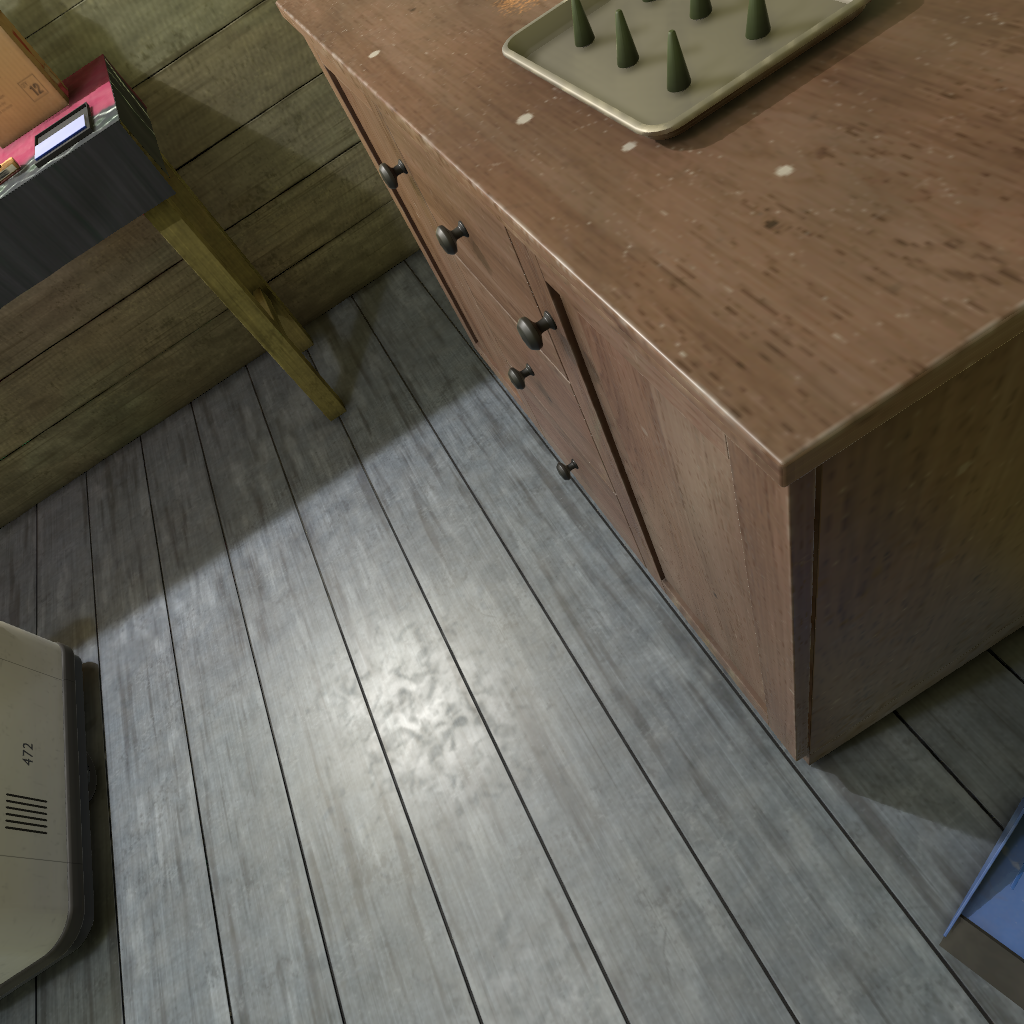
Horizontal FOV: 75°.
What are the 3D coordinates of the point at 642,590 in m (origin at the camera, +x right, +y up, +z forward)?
(0.229, -0.138, 1.178)

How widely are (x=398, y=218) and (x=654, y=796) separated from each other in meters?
1.620

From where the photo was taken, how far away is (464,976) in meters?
0.970

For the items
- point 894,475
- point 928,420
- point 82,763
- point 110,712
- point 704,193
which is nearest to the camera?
point 928,420

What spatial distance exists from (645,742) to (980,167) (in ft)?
2.870

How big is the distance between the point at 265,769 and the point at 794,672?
1027 millimetres

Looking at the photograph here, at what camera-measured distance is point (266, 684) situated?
1356mm

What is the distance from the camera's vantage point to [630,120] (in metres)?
0.471

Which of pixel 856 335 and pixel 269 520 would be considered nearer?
pixel 856 335

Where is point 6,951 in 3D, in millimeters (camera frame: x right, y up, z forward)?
(-790, -687, 1048)

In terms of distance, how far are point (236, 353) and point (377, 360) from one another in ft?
1.558

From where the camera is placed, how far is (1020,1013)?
2.479 ft

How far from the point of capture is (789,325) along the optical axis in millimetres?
354

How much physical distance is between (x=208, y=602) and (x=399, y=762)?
65.7cm

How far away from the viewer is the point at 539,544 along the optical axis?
51.26 inches

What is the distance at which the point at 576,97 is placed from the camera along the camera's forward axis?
0.519 m

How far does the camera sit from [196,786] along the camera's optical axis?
1289mm

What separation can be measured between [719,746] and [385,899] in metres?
0.576

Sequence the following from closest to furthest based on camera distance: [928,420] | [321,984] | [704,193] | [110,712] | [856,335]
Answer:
[856,335]
[928,420]
[704,193]
[321,984]
[110,712]

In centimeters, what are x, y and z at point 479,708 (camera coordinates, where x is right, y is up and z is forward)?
(-5.7, -34.4, 117.5)

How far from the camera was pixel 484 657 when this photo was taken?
1.218 meters

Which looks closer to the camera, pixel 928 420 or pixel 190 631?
pixel 928 420
